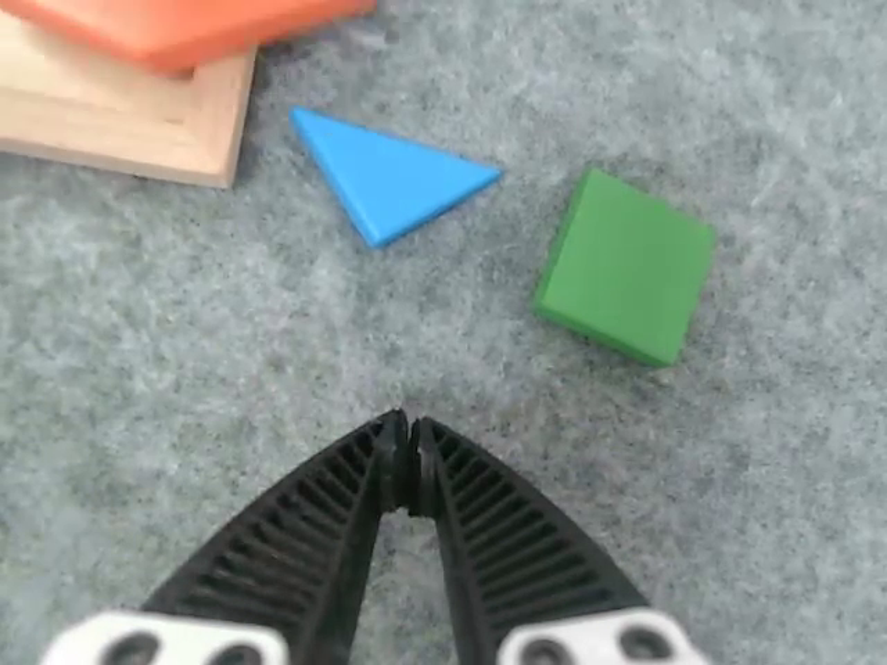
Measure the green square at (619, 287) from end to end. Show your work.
True size ≈ 3.6 cm
Endpoints: (596, 339), (659, 200)
Size in pixels = √((659 − 596)² + (339 − 200)²) = 153 px
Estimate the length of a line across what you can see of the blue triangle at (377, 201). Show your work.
True size ≈ 2.4 cm
Endpoints: (366, 239), (397, 137)
Size in pixels = √((397 − 366)² + (239 − 137)²) = 107 px
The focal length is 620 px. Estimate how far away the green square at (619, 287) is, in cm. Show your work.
Depth = focal length × true size ÷ size in pixels = 620 × 3.6 ÷ 153 = 14.6 cm
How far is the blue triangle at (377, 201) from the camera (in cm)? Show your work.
Depth = focal length × true size ÷ size in pixels = 620 × 2.4 ÷ 107 = 13.9 cm
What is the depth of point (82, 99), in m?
0.13
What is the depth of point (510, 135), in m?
0.15
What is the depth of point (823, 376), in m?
0.16
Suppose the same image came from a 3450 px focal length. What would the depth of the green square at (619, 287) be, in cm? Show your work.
Depth = focal length × true size ÷ size in pixels = 3450 × 3.6 ÷ 153 = 81.2 cm
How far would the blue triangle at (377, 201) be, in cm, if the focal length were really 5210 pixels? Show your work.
Depth = focal length × true size ÷ size in pixels = 5210 × 2.4 ÷ 107 = 116.9 cm
